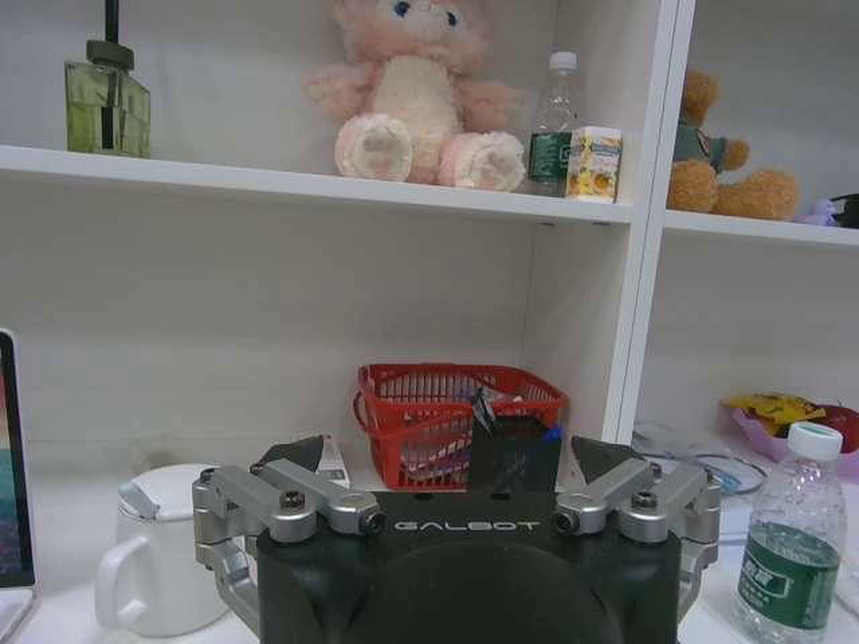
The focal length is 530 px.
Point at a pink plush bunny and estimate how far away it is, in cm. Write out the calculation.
Location: (424, 124)
Edges: (308, 95), (518, 95)
Size in the image = 518 - 308 = 210 px
True size ≈ 24.1 cm
Distance = focal length × true size / size in the image = 530 × 24.1 / 210 = 60.8 cm
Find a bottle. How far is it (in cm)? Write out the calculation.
Location: (556, 120)
Edges: (535, 120), (575, 127)
Size in the image = √((575 - 535)² + (127 - 120)²) = 41 px
True size ≈ 4.8 cm
Distance = focal length × true size / size in the image = 530 × 4.8 / 41 = 62.0 cm
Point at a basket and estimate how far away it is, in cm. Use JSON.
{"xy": [412, 408], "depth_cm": 58.1}
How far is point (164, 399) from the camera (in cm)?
70.3
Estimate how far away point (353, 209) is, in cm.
70.6
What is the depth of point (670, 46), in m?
0.516
